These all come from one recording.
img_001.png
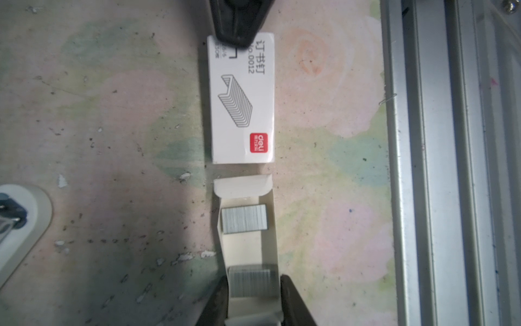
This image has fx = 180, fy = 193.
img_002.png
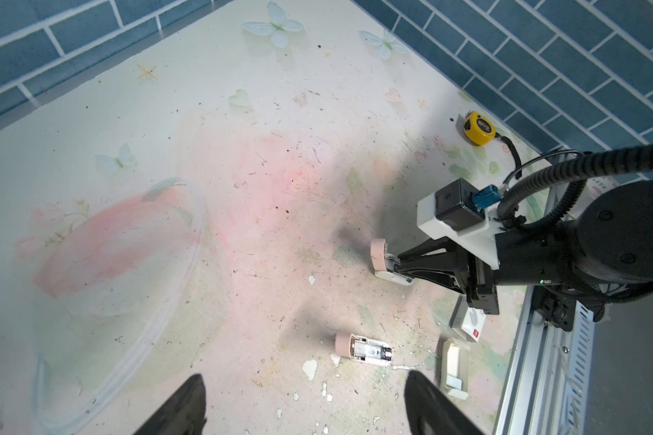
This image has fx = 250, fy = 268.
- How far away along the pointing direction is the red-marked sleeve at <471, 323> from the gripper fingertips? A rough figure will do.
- ~20 cm
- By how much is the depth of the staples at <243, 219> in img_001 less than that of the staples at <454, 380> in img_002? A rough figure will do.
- 24 cm
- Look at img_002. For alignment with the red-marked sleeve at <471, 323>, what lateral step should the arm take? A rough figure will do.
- 24 cm to the right
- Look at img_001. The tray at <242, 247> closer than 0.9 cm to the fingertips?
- no
